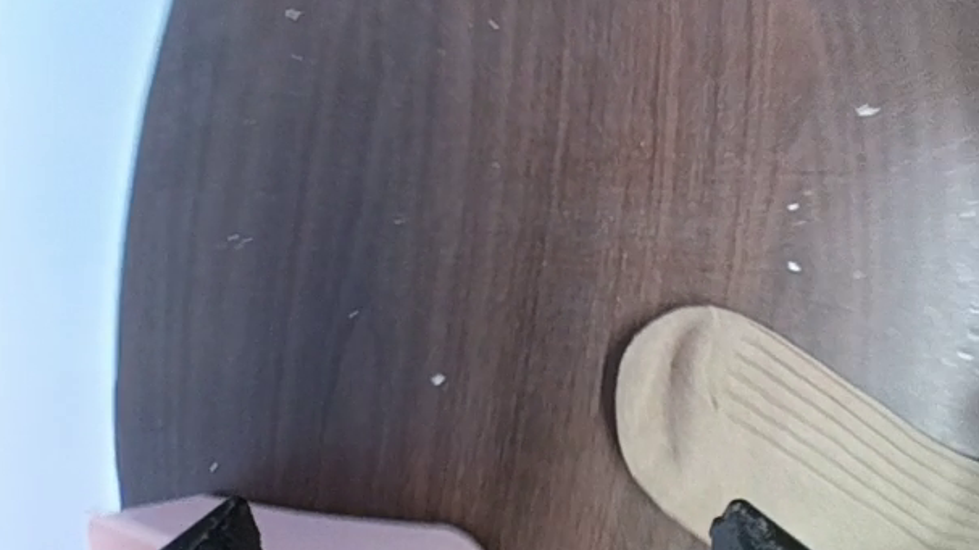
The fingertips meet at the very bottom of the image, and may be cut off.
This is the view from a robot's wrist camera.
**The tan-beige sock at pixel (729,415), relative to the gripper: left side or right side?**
I'm going with right.

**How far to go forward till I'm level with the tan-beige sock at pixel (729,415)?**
Close to 3.1 inches.

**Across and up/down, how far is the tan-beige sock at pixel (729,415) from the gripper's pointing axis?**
Move 3.6 inches to the right and 1.6 inches down.

